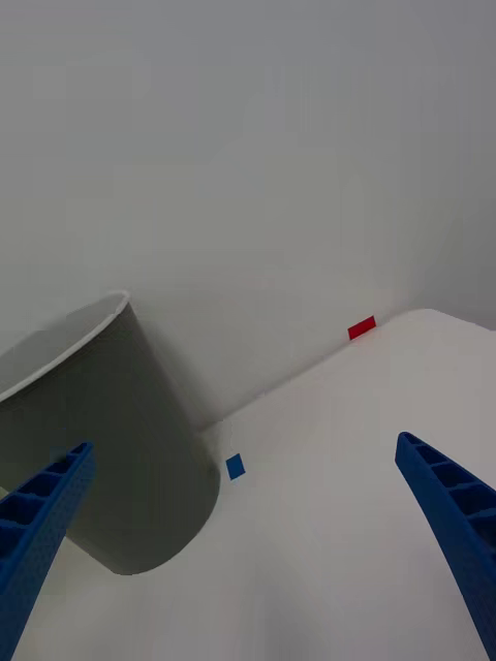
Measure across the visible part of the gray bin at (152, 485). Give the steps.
Real span ≈ 27.9 cm
Edges: (35, 334), (155, 566)
Span in the image = √((155 − 35)² + (566 − 334)²) = 261 px
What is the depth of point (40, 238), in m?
0.43
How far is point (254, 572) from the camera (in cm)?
33.8
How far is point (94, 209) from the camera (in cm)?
43.5
